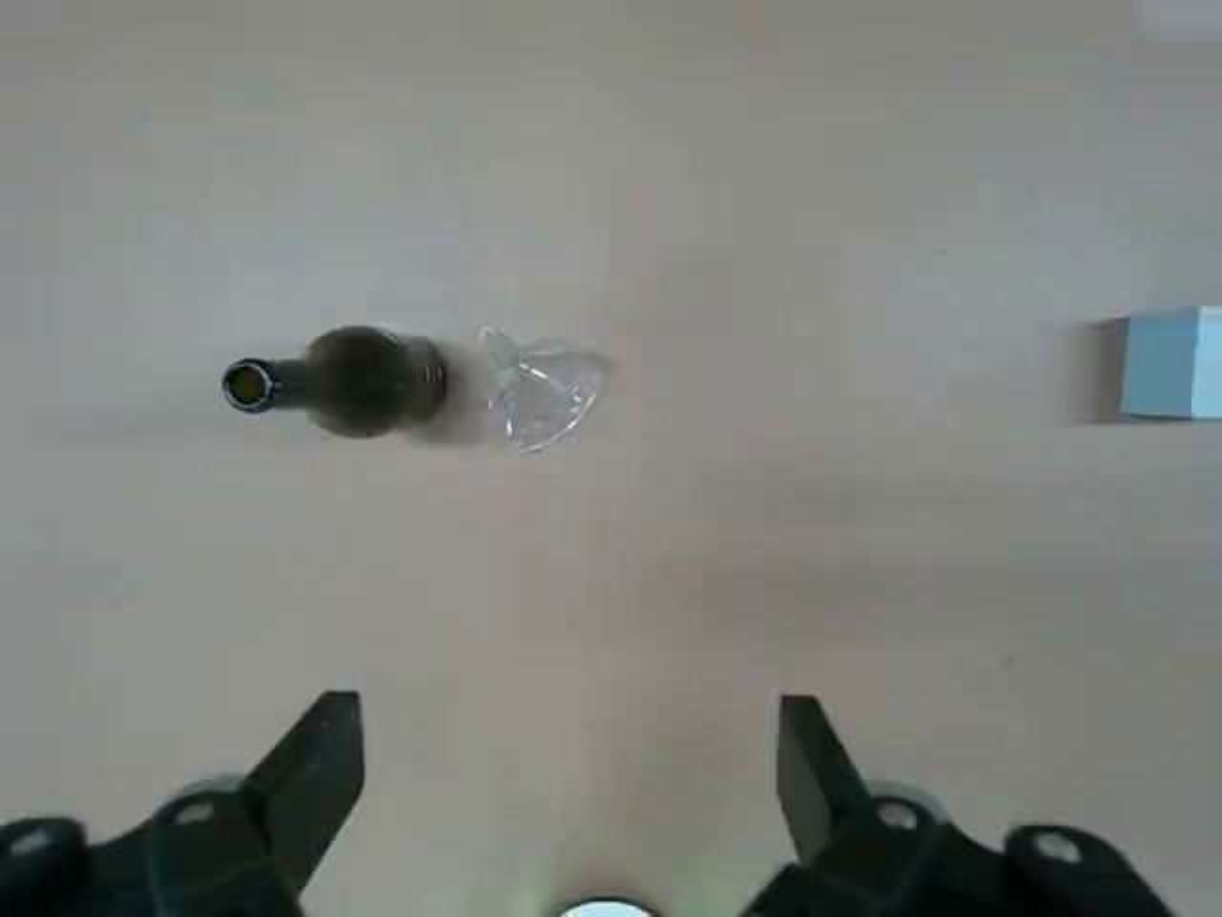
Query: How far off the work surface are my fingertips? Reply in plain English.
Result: The tips are 0.541 meters up.
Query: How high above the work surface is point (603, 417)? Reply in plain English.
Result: It's 0.000 meters up.
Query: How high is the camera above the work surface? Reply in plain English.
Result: It's 0.690 meters up.
